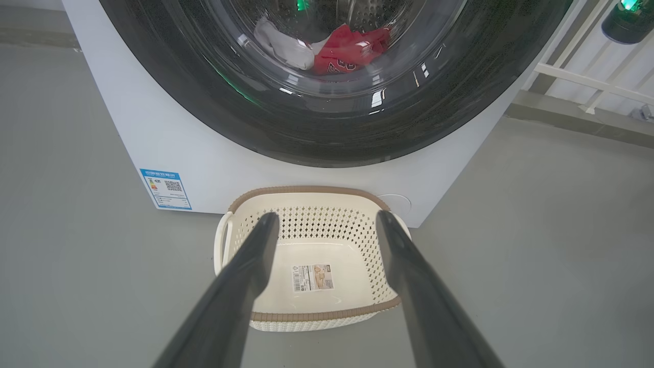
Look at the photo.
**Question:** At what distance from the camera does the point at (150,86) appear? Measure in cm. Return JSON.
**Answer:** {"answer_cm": 32.7}

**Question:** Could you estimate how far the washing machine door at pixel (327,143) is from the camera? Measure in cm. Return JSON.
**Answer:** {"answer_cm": 36.0}

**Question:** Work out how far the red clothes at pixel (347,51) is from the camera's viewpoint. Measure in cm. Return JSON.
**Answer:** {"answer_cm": 37.4}

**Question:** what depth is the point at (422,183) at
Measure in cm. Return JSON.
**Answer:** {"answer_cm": 48.9}

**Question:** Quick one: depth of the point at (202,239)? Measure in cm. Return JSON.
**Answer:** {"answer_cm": 51.6}

